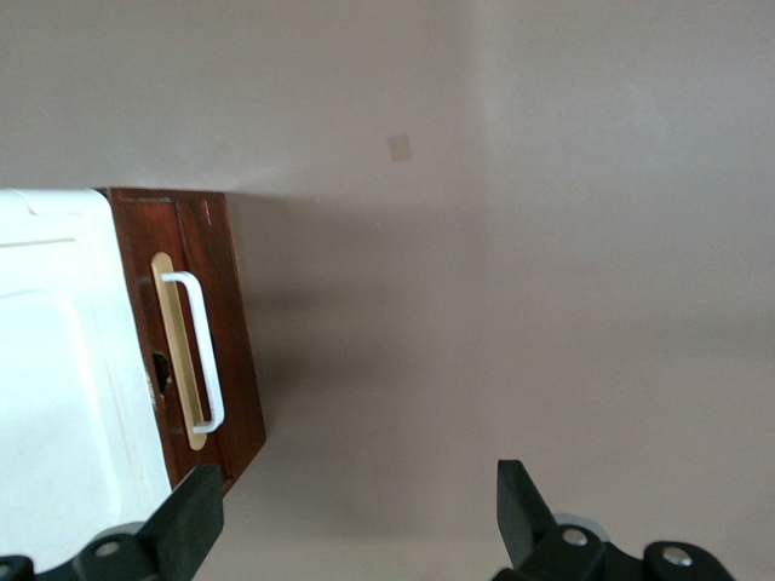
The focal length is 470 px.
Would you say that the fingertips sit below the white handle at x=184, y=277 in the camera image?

yes

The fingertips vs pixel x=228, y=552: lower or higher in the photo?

higher

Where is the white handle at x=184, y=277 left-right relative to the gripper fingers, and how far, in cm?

left: 18.6 cm

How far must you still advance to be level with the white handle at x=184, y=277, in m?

0.299 m

